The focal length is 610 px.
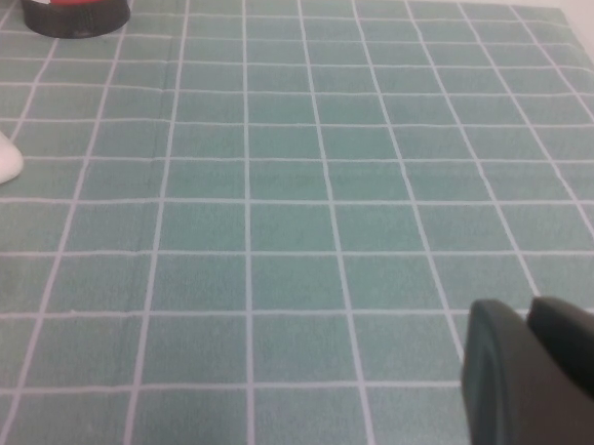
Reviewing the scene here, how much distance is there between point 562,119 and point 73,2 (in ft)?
1.163

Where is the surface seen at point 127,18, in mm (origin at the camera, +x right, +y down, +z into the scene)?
(-133, -160, 487)

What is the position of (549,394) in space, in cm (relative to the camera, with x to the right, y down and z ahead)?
(3.3, 2.2, 8.2)

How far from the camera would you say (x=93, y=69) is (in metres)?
0.432

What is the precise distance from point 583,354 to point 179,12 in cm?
47.3

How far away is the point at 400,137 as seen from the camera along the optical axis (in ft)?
1.318

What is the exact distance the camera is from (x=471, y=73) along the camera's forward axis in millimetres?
470

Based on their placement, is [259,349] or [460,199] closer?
[259,349]

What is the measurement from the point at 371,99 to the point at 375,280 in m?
0.168

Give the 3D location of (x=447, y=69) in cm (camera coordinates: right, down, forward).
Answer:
(11.3, -11.6, 47.2)

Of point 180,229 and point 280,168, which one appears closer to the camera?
point 180,229

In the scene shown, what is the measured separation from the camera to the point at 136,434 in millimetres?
240

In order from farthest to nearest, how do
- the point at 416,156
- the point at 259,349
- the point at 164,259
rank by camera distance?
the point at 416,156 > the point at 164,259 > the point at 259,349

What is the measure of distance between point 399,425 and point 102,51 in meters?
0.339

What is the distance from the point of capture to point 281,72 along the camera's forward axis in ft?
1.475

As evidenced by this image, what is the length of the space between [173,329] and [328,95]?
22.1 cm

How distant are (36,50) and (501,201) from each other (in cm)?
33.5

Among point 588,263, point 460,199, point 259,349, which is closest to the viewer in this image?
point 259,349

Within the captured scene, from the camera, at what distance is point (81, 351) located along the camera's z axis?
0.265 m

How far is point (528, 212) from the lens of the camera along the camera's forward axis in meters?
0.358

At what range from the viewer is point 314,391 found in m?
0.260

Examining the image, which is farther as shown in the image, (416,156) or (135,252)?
(416,156)

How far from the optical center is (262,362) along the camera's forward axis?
268 millimetres
